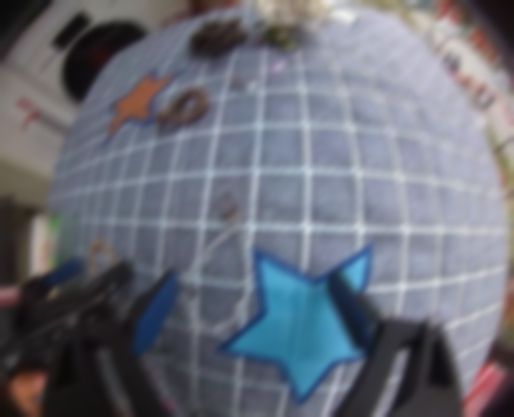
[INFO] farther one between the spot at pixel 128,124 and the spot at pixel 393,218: The spot at pixel 128,124
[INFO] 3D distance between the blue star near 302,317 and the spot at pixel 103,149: 31.3 cm
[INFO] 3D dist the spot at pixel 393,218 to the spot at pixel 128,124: 31.4 cm
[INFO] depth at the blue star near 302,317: 12.3 cm
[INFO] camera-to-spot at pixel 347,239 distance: 12.7 cm
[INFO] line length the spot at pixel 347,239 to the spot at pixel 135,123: 26.9 cm
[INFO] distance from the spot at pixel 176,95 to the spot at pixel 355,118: 19.6 cm
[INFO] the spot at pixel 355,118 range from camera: 14.0 cm
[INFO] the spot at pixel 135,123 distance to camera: 20.2 cm
